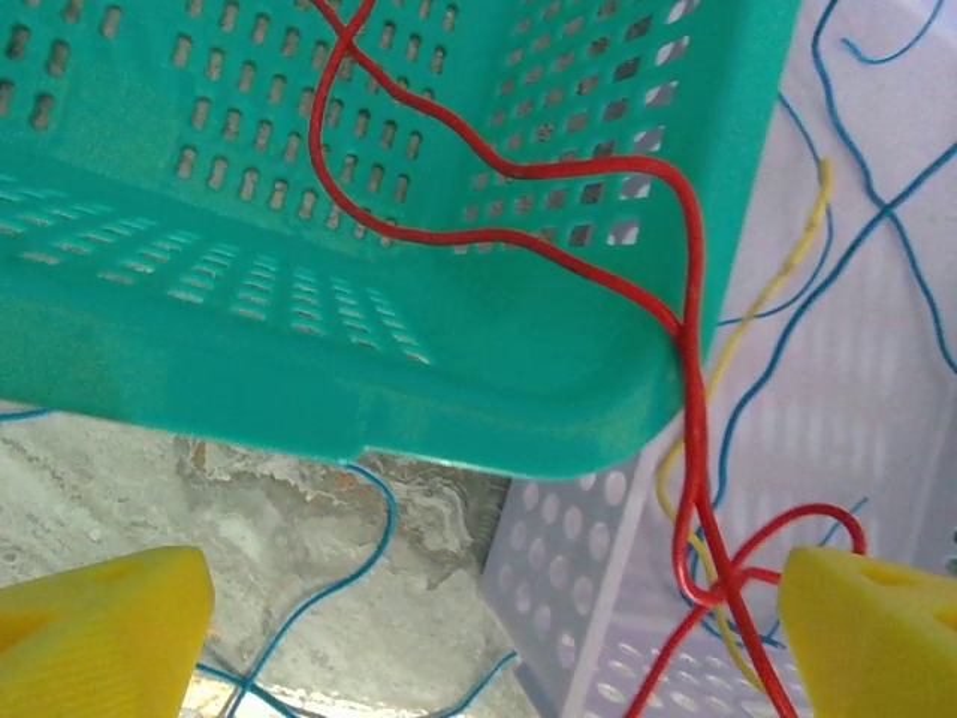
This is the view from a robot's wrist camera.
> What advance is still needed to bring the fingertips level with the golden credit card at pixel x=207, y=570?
not in frame
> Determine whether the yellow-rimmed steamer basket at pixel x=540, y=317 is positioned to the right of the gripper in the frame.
not in the image
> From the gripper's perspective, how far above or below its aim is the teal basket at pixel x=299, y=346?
0.035 metres up
